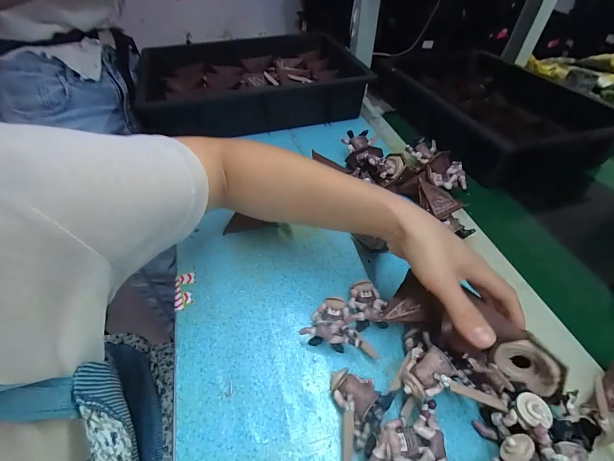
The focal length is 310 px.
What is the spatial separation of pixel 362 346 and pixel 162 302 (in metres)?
0.73

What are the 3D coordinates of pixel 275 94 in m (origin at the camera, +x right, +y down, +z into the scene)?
(-0.058, -0.254, 0.585)

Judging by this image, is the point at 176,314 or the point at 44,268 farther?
the point at 176,314

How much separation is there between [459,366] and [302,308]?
17.5 cm

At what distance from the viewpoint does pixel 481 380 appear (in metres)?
0.29

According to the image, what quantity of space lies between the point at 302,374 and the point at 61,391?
20.6 cm

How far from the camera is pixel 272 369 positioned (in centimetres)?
33.1

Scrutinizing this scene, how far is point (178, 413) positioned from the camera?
30.2cm

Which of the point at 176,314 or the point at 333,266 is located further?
the point at 333,266

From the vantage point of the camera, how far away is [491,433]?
0.28 m

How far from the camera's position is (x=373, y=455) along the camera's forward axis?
0.816 feet

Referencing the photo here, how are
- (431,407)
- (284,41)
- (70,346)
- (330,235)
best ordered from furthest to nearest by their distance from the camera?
(284,41) → (330,235) → (431,407) → (70,346)

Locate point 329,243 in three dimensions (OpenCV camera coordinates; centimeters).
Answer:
(3.3, 1.8, 44.6)

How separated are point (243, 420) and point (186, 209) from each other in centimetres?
20.5

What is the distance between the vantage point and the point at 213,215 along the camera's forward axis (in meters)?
0.47

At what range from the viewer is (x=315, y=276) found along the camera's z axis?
40.7 cm

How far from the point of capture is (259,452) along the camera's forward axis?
11.09 inches

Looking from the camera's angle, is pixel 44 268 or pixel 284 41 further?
pixel 284 41

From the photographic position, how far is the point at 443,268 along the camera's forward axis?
265 millimetres

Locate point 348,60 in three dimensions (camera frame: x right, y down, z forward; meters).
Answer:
(0.095, -0.389, 0.716)

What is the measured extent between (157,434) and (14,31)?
2.037ft

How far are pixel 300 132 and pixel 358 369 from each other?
1.627 ft

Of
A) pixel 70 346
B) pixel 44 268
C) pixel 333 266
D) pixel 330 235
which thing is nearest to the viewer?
pixel 44 268
